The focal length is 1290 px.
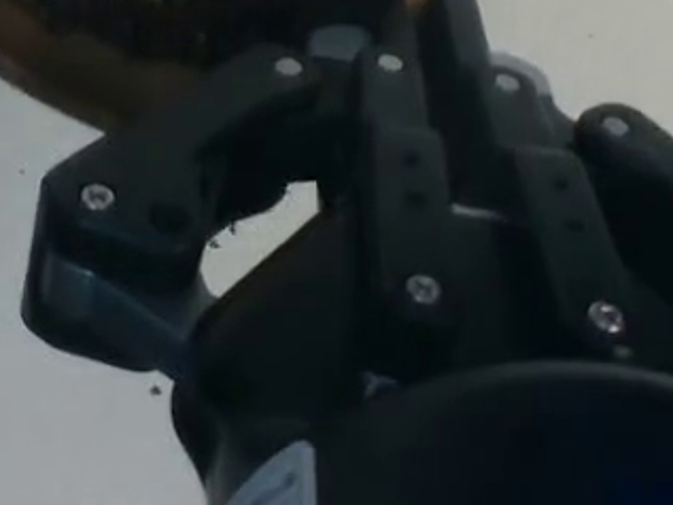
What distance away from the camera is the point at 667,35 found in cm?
46.7

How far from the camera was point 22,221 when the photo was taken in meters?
0.425

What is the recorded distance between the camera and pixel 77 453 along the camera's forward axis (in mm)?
509

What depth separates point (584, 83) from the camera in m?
0.470

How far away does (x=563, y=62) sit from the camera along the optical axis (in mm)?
459
